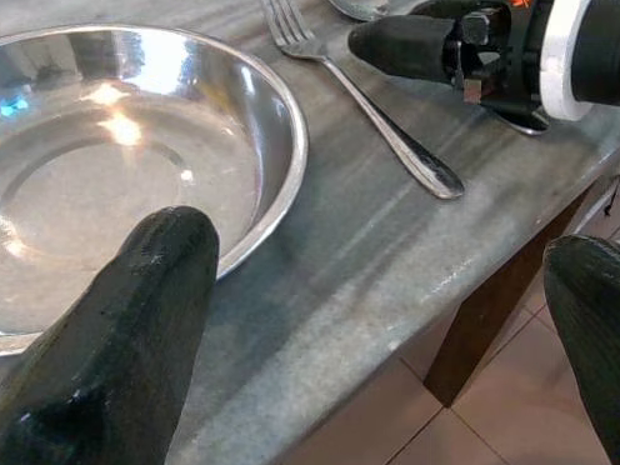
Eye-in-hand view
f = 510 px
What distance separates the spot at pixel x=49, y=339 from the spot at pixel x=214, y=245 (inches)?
1.6 inches
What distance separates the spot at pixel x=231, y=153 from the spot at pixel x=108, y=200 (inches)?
2.0 inches
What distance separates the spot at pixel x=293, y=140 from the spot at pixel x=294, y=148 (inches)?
0.2 inches
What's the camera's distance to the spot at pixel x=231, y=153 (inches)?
8.4 inches
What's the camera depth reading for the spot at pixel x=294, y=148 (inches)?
7.4 inches
